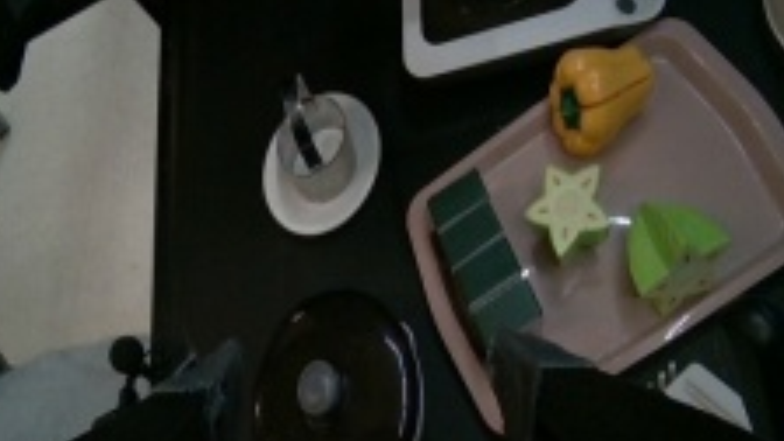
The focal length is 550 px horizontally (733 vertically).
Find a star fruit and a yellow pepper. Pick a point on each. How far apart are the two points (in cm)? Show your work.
Star fruit: at (568, 208), depth ≈ 34.5 cm
Yellow pepper: at (600, 89), depth ≈ 35.9 cm
Gap in the image plane ≈ 6.6 cm
Depth gap = 35.9 - 34.5 = 1.4 cm
Distance = √(gap in the image plane² + depth gap²) = √(6.6² + 1.4²) = 6.7 cm
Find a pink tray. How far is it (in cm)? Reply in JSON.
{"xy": [649, 159], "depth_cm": 36.5}
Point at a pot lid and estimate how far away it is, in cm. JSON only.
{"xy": [330, 404], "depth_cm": 32.7}
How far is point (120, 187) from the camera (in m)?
1.53
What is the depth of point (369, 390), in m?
0.34
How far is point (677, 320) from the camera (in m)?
0.32
